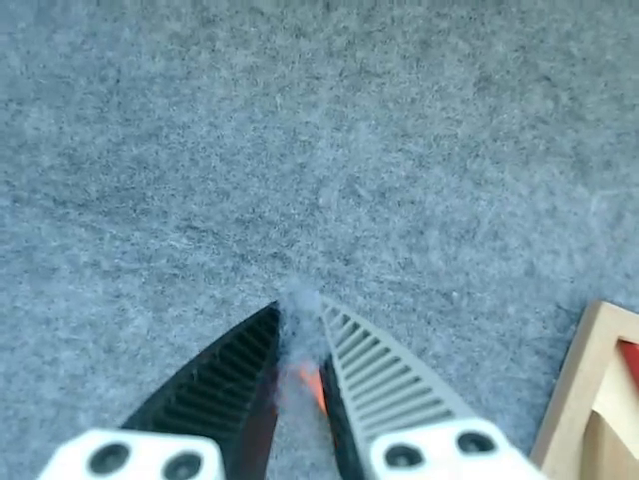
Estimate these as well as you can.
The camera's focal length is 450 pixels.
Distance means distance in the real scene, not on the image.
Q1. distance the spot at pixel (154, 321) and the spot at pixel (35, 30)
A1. 11.6 cm

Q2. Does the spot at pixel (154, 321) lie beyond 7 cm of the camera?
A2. yes

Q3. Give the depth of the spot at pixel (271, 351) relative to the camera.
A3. 11.0 cm

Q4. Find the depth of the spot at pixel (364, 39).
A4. 16.8 cm

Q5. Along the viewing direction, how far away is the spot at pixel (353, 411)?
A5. 8.5 cm

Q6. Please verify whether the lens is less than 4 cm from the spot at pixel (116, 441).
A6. no

